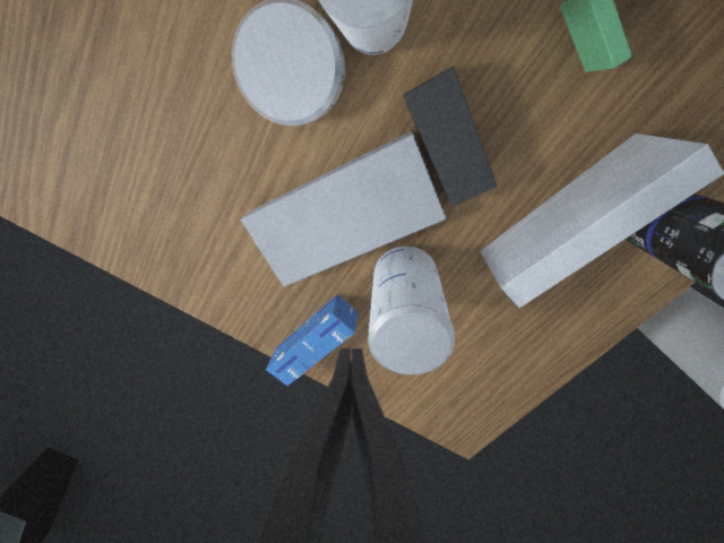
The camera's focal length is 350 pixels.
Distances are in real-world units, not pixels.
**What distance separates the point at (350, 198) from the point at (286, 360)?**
Roughly 0.19 m.

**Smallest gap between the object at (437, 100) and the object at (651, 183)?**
Roughly 0.06 m.

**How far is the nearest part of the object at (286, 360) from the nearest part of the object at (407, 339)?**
Roughly 0.04 m.

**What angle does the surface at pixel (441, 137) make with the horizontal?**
Roughly 0 degrees.

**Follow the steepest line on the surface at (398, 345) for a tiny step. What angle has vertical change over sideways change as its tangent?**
Roughly 0 degrees.

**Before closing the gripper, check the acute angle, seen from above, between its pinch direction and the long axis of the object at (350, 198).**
Roughly 25 degrees.

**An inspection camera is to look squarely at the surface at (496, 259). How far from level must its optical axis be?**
Roughly 0 degrees.

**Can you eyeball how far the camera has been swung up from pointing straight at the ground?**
Roughly 27 degrees.

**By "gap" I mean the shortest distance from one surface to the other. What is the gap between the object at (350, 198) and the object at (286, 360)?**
Roughly 0.04 m.

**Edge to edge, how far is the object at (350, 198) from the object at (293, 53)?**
Roughly 0.04 m.

